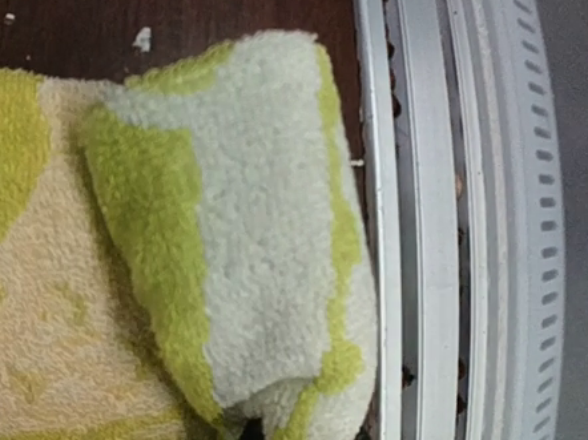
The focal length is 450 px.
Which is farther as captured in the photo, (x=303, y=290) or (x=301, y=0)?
(x=301, y=0)

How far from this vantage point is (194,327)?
0.222ft

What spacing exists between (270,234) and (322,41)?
8.3cm

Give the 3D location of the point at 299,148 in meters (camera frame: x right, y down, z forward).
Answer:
(0.001, -0.010, 0.064)

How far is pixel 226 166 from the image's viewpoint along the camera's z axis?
0.209 ft

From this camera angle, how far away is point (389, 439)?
0.442ft

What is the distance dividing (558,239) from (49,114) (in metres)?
0.214

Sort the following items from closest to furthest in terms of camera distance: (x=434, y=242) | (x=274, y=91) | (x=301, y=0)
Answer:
(x=274, y=91)
(x=301, y=0)
(x=434, y=242)

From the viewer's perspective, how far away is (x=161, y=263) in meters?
0.067

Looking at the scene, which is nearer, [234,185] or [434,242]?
[234,185]

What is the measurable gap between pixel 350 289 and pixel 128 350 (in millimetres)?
45

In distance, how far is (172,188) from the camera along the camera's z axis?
64 mm

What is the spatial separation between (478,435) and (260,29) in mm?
171

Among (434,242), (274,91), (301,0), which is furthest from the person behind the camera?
(434,242)

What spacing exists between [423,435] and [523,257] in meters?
0.086

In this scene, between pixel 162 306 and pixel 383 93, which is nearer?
pixel 162 306

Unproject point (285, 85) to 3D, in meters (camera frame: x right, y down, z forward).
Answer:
(-0.001, -0.019, 0.063)

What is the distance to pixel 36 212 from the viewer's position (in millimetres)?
72

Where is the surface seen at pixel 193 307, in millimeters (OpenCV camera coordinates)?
(-16, 14, 67)

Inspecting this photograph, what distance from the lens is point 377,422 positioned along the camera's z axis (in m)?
0.133

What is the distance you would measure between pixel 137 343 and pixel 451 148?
12.4 cm

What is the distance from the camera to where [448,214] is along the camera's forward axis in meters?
0.151

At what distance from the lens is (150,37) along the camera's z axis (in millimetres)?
99
